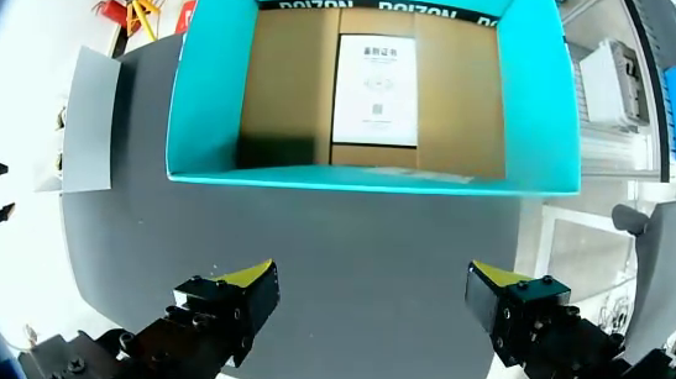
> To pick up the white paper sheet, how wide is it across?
around 11 centimeters
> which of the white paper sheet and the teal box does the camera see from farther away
the white paper sheet
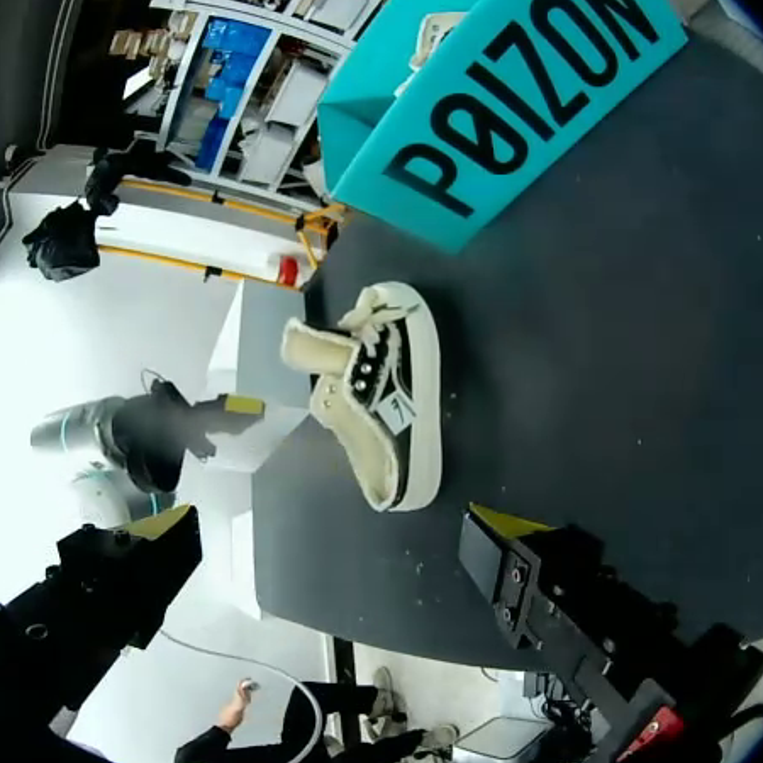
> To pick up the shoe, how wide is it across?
around 13 centimeters
